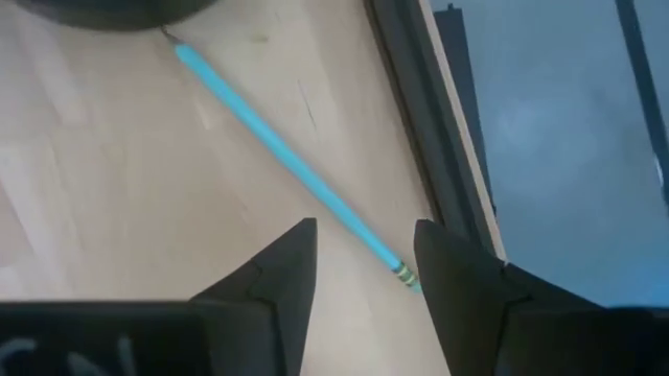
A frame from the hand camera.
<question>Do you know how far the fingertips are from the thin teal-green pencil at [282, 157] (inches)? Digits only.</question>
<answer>2.9</answer>
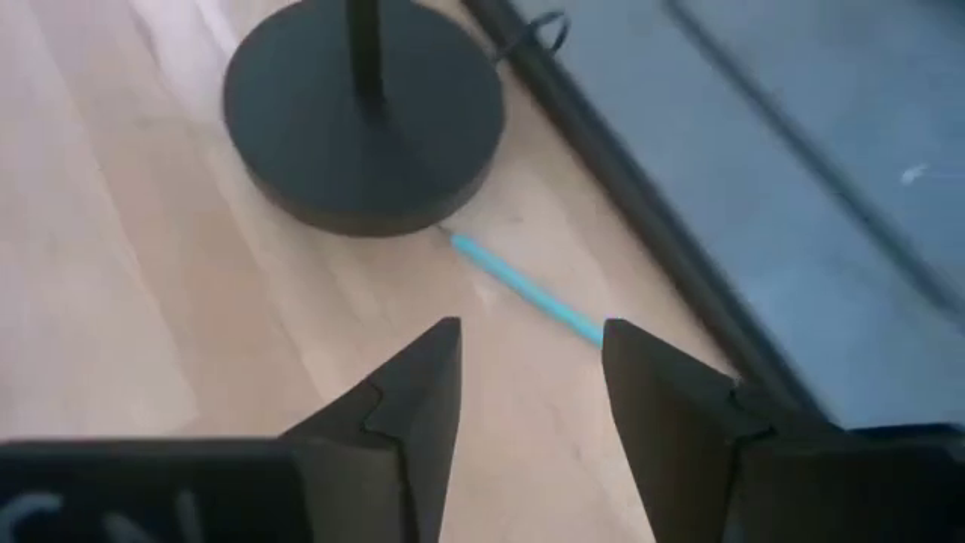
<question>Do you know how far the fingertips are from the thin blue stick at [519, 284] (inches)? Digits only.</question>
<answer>6.0</answer>
